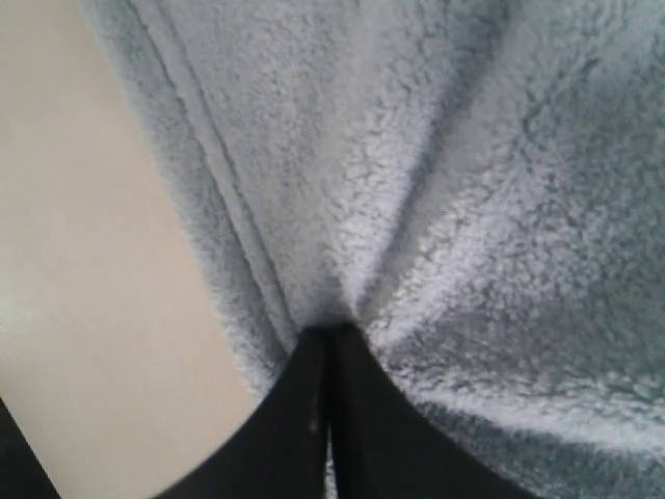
(1) If you measured straight from pixel 319,338 to pixel 377,341 with a ruler, what would you get? [cm]
Solution: 1.3
(2) Is there a stitched hem in this image? Yes or no?
Solution: yes
(3) Of pixel 401,85 and pixel 97,149, which one is farther from the camera?
Solution: pixel 97,149
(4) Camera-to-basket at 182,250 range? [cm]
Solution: not in the image
